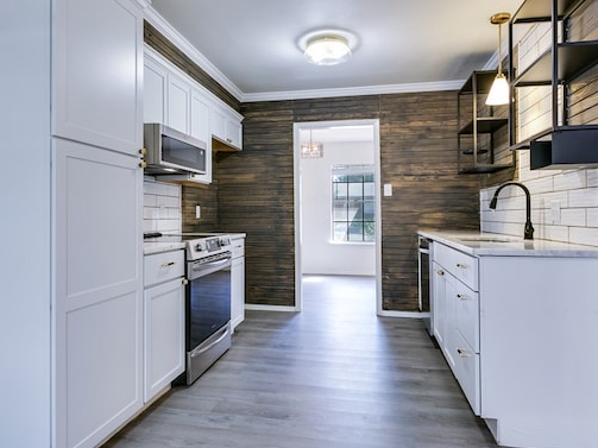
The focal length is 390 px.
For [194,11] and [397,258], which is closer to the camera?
[194,11]

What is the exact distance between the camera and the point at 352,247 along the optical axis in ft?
23.4

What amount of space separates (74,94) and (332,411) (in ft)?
6.71

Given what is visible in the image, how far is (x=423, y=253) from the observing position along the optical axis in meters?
3.69

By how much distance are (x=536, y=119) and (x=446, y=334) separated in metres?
1.61

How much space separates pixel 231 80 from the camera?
13.2 feet

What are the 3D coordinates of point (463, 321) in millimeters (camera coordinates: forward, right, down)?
(2223, 918, 545)

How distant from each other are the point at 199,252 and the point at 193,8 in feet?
5.53

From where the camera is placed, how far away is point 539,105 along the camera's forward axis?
2.67m

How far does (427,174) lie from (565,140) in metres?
2.40

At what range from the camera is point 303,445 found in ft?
6.30

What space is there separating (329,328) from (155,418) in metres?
2.00

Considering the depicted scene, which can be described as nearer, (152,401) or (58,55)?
(58,55)

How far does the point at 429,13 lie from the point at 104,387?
3041 mm

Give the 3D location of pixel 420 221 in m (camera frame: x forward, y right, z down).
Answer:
(4.26, 1.31, -0.03)

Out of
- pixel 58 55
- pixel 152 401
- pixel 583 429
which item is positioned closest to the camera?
pixel 58 55

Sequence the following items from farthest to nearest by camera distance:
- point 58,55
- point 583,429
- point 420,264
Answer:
point 420,264
point 583,429
point 58,55

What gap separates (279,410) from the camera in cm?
223

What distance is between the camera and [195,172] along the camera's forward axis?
308cm

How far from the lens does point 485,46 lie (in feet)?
10.9

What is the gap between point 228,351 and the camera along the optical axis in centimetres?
316

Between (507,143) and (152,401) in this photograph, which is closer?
(152,401)

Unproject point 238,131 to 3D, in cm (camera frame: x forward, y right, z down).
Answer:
(439, -69, -106)
